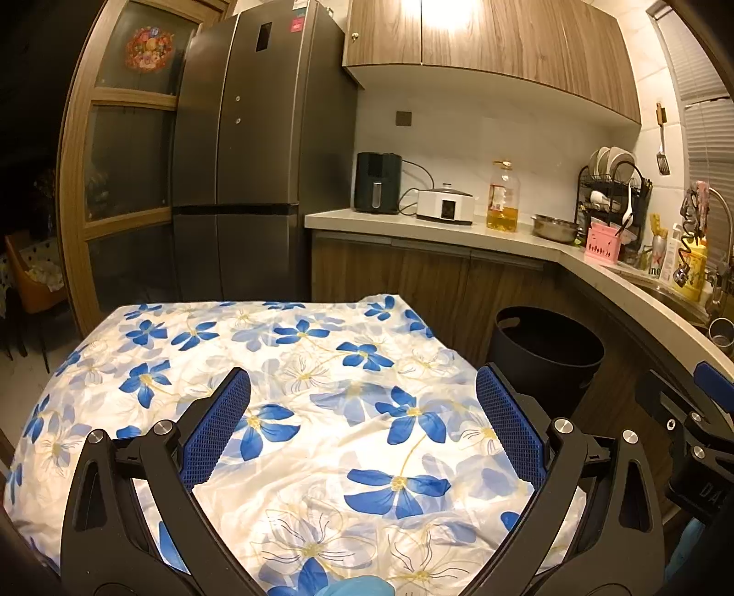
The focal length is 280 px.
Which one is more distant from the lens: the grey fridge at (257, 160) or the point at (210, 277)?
The point at (210, 277), by depth.
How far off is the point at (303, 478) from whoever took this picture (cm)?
Close to 23.4 cm.
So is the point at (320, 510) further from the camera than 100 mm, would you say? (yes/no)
Yes
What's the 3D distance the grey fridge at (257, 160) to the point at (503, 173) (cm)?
Just about 107.2 cm.
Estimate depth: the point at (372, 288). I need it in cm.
Somewhere near 110.1 cm.
